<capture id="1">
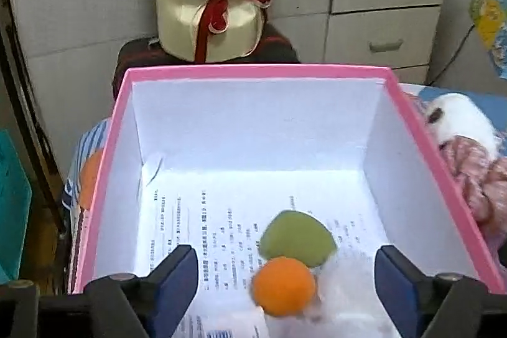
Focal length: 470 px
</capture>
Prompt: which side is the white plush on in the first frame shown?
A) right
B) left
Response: A

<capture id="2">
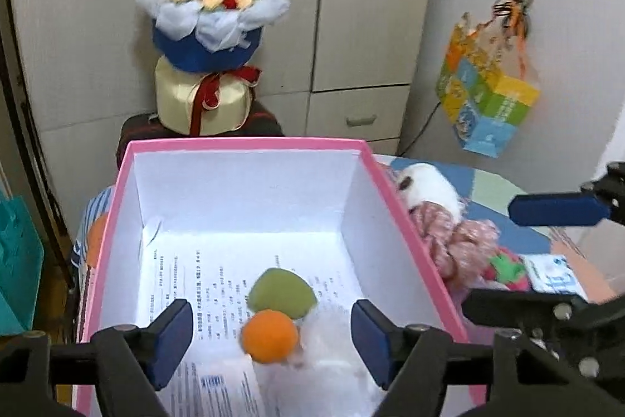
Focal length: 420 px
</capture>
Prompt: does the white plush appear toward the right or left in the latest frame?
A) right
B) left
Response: A

